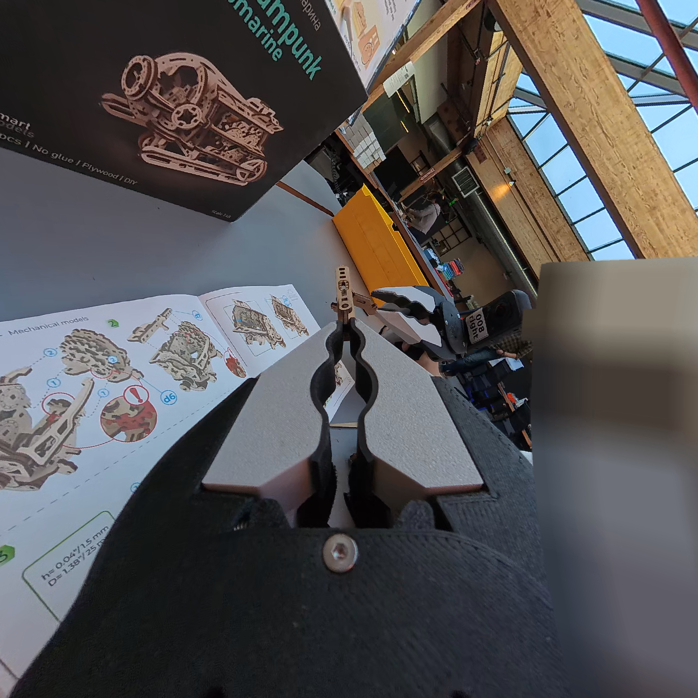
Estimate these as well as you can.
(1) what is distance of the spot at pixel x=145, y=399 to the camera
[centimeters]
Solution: ~14.4 centimeters
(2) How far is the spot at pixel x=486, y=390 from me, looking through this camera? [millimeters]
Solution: ~4653 millimeters
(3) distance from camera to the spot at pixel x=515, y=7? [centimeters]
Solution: ~339.4 centimeters
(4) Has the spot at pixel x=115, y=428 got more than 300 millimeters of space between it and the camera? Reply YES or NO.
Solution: NO
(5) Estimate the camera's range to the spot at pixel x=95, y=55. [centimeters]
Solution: ~13.6 centimeters
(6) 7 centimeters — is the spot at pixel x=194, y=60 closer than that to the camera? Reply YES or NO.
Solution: NO
